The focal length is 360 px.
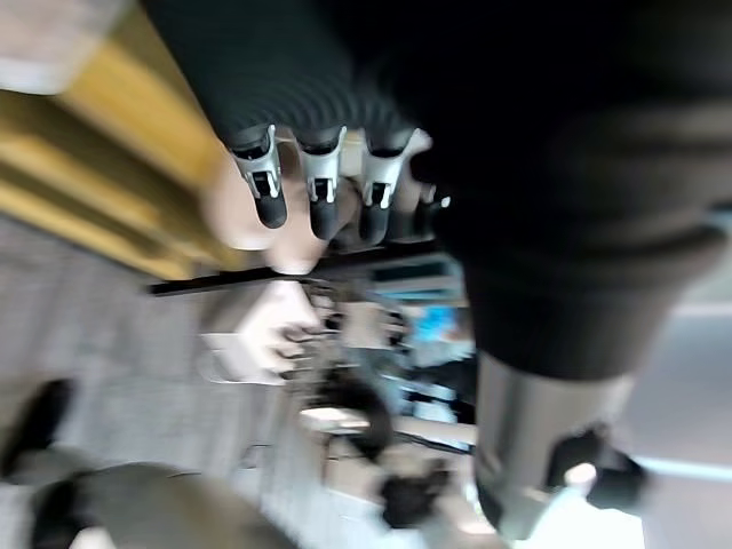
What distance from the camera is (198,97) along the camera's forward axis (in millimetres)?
99

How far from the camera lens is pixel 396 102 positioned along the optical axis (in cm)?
8.3

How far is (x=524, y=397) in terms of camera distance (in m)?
0.12

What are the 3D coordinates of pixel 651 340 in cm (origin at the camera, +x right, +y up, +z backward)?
(6.8, -1.1, -8.8)

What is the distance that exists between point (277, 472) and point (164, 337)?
59.3 cm

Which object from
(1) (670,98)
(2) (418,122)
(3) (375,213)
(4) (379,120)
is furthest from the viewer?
(3) (375,213)

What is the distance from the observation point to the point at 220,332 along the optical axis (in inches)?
37.94

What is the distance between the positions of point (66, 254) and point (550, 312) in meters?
0.93

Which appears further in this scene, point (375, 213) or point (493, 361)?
point (375, 213)

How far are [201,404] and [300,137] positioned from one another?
101.4 centimetres

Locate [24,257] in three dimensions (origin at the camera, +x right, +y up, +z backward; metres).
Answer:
(-0.654, 0.072, -0.662)

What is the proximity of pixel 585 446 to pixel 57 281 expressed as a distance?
3.017 feet

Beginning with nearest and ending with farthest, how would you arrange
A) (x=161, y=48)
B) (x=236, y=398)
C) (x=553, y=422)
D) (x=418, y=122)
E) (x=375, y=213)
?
1. (x=418, y=122)
2. (x=553, y=422)
3. (x=375, y=213)
4. (x=161, y=48)
5. (x=236, y=398)

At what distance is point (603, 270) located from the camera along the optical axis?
54 mm

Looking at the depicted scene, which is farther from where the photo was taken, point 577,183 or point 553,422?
point 553,422

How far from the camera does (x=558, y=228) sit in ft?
0.17

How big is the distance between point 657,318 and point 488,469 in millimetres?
125

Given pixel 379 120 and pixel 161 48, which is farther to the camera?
pixel 161 48

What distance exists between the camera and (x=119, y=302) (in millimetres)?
808

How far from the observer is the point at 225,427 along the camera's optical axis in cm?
102.0

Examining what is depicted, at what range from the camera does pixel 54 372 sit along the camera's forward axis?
71.4 cm

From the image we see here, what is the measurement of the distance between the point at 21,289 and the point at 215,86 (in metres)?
0.84

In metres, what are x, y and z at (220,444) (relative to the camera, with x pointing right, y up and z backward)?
(-0.435, -0.419, -1.010)
